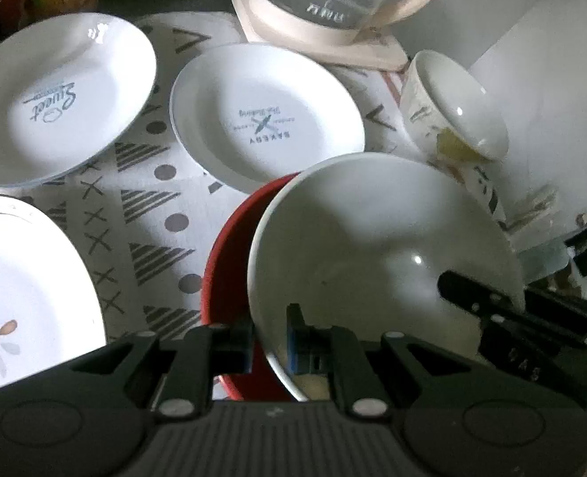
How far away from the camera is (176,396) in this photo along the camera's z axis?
6.1 cm

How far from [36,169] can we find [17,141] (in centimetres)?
4.6

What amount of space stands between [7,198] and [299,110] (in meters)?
0.273

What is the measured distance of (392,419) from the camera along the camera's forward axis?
58mm

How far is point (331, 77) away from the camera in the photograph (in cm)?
30.6

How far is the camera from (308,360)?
105 millimetres

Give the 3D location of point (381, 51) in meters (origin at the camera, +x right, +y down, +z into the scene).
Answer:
(0.119, -0.246, 0.376)

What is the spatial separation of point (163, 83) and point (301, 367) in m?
0.284

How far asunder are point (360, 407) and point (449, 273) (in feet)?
0.518

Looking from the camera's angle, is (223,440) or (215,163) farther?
(215,163)

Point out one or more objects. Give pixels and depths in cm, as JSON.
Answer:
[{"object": "yellow-patterned bowl", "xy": [454, 106], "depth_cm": 38.2}, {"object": "large white bowl", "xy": [366, 247], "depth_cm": 21.5}, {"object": "red bowl", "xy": [228, 274], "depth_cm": 17.2}]

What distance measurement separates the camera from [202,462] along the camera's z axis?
1.73 inches

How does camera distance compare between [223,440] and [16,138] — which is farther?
[16,138]

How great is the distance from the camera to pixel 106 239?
0.216m

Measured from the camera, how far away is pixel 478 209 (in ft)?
0.604

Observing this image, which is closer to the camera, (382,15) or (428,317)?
(428,317)

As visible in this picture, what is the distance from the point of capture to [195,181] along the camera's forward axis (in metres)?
0.255

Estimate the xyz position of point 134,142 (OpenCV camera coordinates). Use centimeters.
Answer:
(-13.2, -8.1, 24.7)
